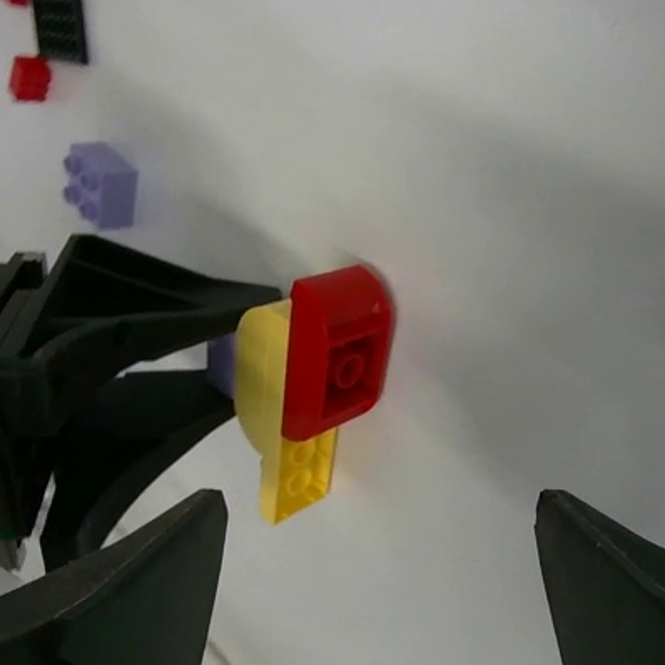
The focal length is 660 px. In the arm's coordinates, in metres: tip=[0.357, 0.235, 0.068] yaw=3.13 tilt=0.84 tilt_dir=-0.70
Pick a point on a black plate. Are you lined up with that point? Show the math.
Black plate: pixel (60, 25)
Spot straight below the gripper: (549, 406)
Error right in the image ≈ -0.277 m
Error up in the image ≈ 0.137 m
Image right, in the arm's axes = (cos(yaw), sin(yaw)) = (cos(3.13), sin(3.13)) = (-1.000, 0.012)
Image up, in the arm's axes = (-sin(yaw), cos(yaw)) = (-0.012, -1.000)
Move = error right × image right + error up × image up = -0.277 × (-1.000, 0.012) + 0.137 × (-0.012, -1.000) = (0.275, -0.140) m
Goal = tip + move = (0.357, 0.235) + (0.275, -0.140) = (0.632, 0.095) m
Length of the move = √(0.275² + (-0.140)²) = 0.309 m
Lined up (within 0.02 m)? 0.309 ≥ 0.02, so no
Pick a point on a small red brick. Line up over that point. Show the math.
Small red brick: pixel (29, 77)
Spot straight below the gripper: (549, 406)
Error right in the image ≈ -0.309 m
Error up in the image ≈ 0.115 m
Image right, in the arm's axes = (cos(yaw), sin(yaw)) = (cos(3.13), sin(3.13)) = (-1.000, 0.012)
Image up, in the arm's axes = (-sin(yaw), cos(yaw)) = (-0.012, -1.000)
Move = error right × image right + error up × image up = -0.309 × (-1.000, 0.012) + 0.115 × (-0.012, -1.000) = (0.308, -0.119) m
Goal = tip + move = (0.357, 0.235) + (0.308, -0.119) = (0.665, 0.116) m
Length of the move = √(0.308² + (-0.119)²) = 0.330 m
Lined up before moving (within 0.02 m)? 0.330 ≥ 0.02, so no
